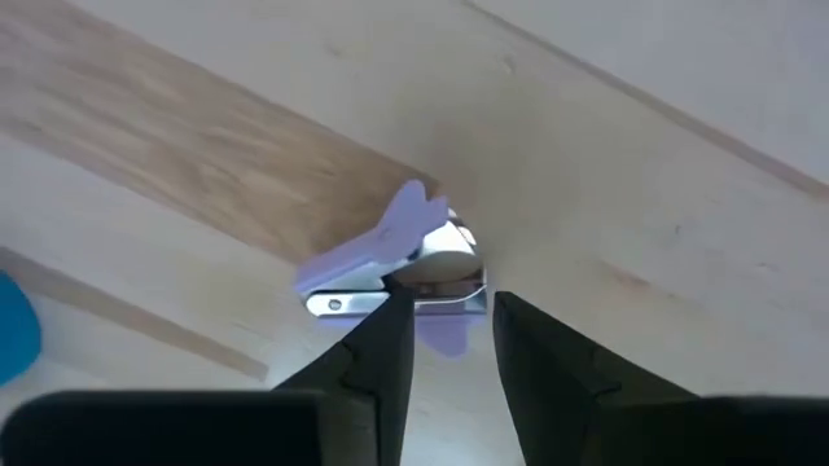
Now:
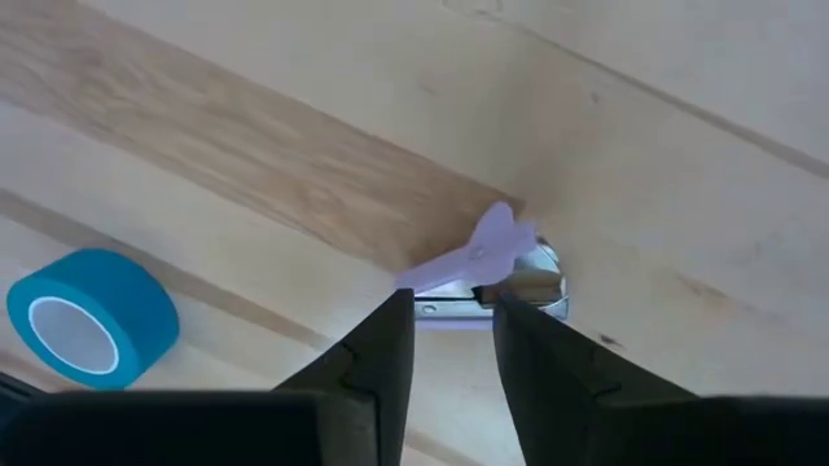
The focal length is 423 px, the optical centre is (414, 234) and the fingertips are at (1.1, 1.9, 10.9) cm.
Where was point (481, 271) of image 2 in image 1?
[391, 257]
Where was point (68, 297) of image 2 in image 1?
out of view
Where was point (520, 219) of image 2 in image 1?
[433, 198]
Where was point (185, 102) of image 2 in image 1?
[58, 62]
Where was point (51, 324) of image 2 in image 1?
out of view
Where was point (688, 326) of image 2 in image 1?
[612, 319]
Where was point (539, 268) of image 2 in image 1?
[452, 250]
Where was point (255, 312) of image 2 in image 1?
[140, 319]
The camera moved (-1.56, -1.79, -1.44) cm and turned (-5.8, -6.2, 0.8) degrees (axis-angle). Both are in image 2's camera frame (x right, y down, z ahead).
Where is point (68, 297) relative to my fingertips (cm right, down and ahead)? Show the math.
Same point in image 1: out of view, so can't triangulate
Depth ≈ 16.8 cm
Right of the camera ≈ -14.0 cm
Down from the camera ≈ 2.5 cm
From the fingertips = (right, down, depth) - fingertips = (-14.0, 2.5, 16.8) - (1.1, 1.9, 10.9) = (-15.1, 0.6, 5.9) cm
Would the fingertips close on that exact spot? no
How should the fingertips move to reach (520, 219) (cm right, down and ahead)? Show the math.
Same point in image 1: (433, 198)
Lens distortion: small
Without the rotation = (433, 198) rotated by (5.8, 6.2, -0.8) degrees = (479, 153)
Parallax in y = 153 - 219 = -66 px
Pixels from centre = 153 - 234 = -81 px
Depth = (focal length · move down - pixels from centre · move ahead) / parallax = (423 · (-1.79) - (-81) · (-1.44)) / (-66) = (-757.17 - 116.64) / (-66) = -873.81 / (-66) = 13.2 cm
Right of the camera = (x - centre x) · depth / focal length = (520 - 414) · 13.2 / 423 = 3.3 cm
Down from the camera = (y - centre y) · depth / focal length = (219 - 234) · 13.2 / 423 = -0.5 cm
From the fingertips = (right, down, depth) - fingertips = (3.3, -0.5, 13.2) - (1.1, 1.9, 10.9) = (2.2, -2.4, 2.3) cm
Would the fingertips close on that exact spot? no
